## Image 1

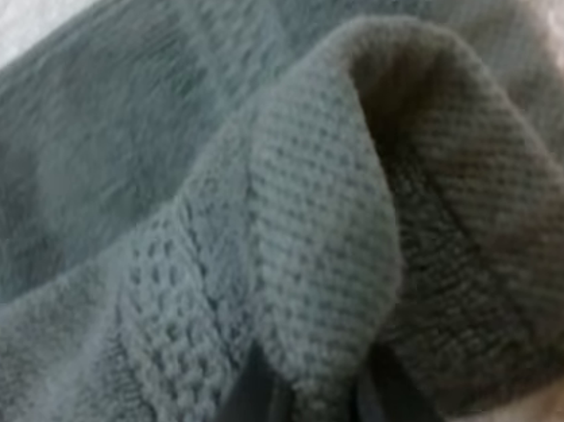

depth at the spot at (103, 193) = 16 cm
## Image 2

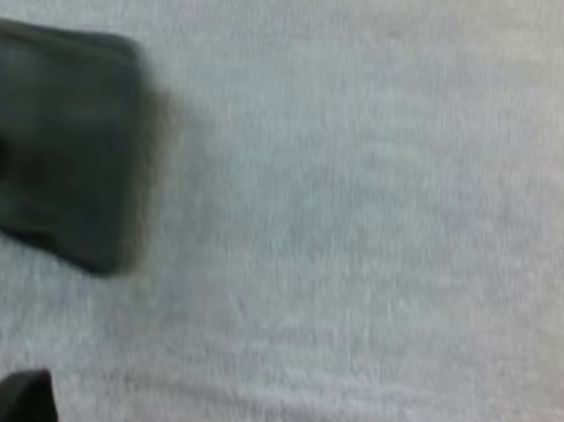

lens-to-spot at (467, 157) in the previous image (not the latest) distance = 12 cm
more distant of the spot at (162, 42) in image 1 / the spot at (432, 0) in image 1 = The spot at (162, 42) in image 1
